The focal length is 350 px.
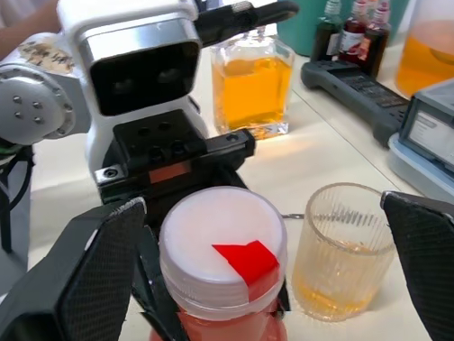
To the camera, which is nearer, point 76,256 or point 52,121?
point 76,256

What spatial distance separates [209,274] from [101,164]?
105mm

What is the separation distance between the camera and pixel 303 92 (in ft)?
1.860

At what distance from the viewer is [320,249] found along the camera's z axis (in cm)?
24.0

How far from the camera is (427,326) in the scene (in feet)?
0.261

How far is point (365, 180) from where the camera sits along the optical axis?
0.414 meters

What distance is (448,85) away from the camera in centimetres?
39.3

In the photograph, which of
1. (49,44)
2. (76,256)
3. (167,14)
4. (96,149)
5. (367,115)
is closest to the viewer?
(76,256)

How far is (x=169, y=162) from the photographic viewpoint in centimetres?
14.9

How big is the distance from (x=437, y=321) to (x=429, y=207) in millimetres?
25

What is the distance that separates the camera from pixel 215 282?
0.081m

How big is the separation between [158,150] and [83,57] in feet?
0.157

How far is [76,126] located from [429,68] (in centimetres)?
50.1

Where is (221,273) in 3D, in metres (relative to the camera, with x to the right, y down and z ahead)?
(-0.001, 0.024, 0.083)

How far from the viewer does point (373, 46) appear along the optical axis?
0.553 meters

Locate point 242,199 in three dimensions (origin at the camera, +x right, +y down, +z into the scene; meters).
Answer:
(0.005, 0.009, 0.102)

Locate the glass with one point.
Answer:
(342,252)

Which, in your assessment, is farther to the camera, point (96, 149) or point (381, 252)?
point (381, 252)
